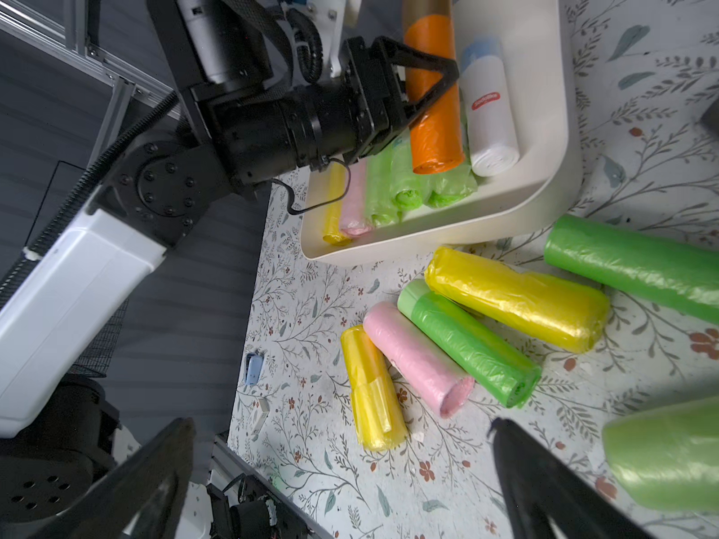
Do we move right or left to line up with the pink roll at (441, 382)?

Right

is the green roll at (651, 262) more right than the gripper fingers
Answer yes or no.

Yes

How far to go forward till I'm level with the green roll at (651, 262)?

~121 millimeters

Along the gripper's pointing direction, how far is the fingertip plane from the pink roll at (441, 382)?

~146 millimeters

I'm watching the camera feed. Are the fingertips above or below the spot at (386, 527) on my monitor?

Above

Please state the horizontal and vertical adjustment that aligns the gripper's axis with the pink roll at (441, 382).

88 millimeters right, 132 millimeters down

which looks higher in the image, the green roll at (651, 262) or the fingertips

The green roll at (651, 262)

